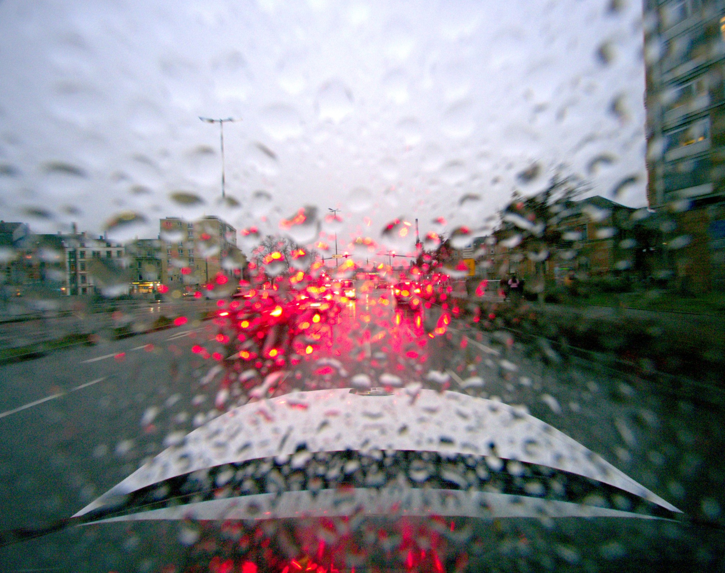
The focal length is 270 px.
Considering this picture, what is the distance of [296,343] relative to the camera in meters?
7.21

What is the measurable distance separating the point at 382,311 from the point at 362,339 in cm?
1161

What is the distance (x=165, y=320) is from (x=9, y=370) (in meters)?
8.27

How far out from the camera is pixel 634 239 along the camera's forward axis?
24649 millimetres

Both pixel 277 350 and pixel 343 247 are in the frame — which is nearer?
pixel 277 350

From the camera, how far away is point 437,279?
14.8 metres

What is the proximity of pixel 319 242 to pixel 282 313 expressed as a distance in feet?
107

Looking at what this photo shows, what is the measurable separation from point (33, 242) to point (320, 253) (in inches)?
1120

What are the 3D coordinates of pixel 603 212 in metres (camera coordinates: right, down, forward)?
(34.01, -10.26, 39.14)

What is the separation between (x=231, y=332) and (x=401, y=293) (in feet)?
45.9

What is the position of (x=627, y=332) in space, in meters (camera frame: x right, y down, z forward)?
(5.10, 0.92, 5.32)

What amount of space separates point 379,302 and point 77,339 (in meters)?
15.0

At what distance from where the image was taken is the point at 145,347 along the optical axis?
703 centimetres

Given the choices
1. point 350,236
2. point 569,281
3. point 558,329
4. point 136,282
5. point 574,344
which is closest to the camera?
point 574,344

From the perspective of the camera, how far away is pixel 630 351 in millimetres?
5157

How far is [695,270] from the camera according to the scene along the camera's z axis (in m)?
15.6

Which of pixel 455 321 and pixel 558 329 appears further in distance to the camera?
pixel 455 321

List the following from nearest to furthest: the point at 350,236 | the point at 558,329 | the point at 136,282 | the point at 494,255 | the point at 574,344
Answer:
1. the point at 574,344
2. the point at 558,329
3. the point at 494,255
4. the point at 350,236
5. the point at 136,282

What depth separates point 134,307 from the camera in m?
24.7

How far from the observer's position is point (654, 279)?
2581 centimetres

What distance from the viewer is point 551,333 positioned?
6888mm

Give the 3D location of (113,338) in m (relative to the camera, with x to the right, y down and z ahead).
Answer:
(-7.62, 1.59, 8.15)

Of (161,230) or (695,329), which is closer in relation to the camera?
(695,329)
